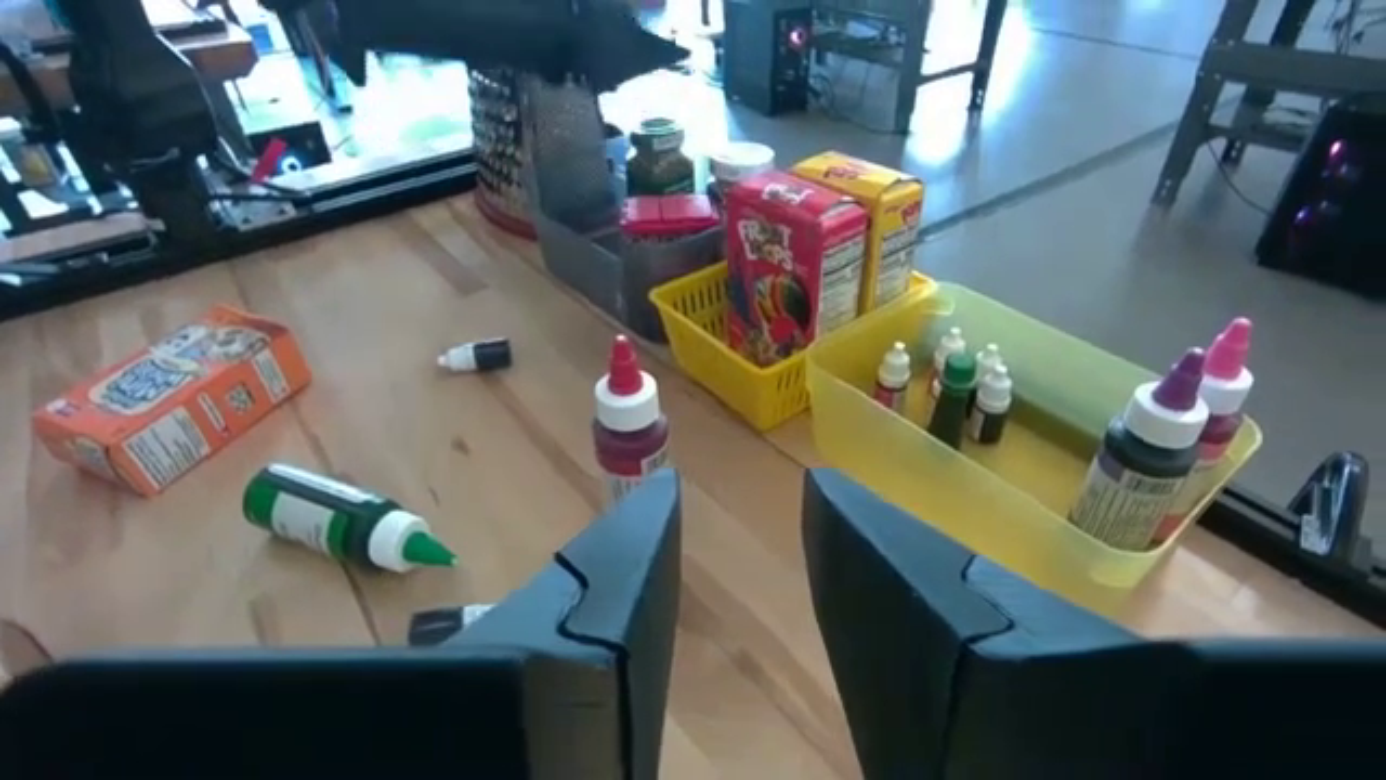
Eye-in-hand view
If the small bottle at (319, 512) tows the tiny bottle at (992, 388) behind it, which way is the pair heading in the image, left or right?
left
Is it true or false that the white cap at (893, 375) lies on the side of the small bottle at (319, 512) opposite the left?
true
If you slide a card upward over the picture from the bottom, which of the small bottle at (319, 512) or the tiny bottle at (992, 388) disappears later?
the tiny bottle
